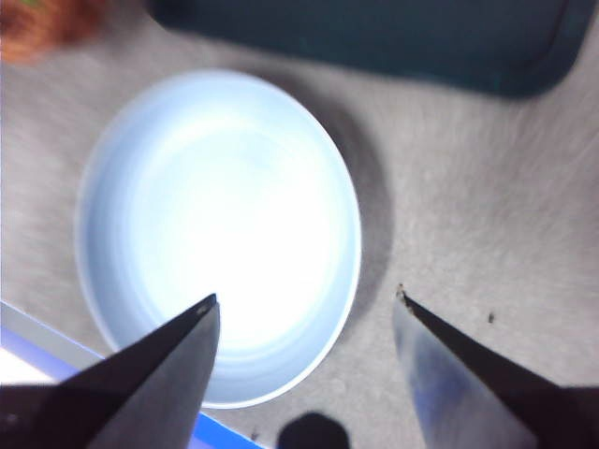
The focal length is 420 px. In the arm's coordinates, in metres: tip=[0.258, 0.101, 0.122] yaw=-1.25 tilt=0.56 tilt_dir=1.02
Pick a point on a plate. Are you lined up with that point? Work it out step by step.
Plate: pixel (219, 192)
Spot straight below the gripper: (380, 279)
Error right in the picture: about -0.106 m
Error up in the picture: about 0.053 m
Picture right, in the arm's axes = (cos(yaw), sin(yaw)) = (cos(-1.25), sin(-1.25)) = (0.315, -0.949)
Picture up, in the arm's axes = (-sin(yaw), cos(yaw)) = (0.949, 0.315)
Move = error right * picture right + error up * picture up = -0.106 * (0.315, -0.949) + 0.053 * (0.949, 0.315) = (0.017, 0.117) m
Target = tip + move = (0.258, 0.101) + (0.017, 0.117) = (0.275, 0.218) m
Length of the move = sqrt(0.017^2 + 0.117^2) = 0.118 m
Lined up (within 0.02 m)? 0.118 >= 0.02, so no
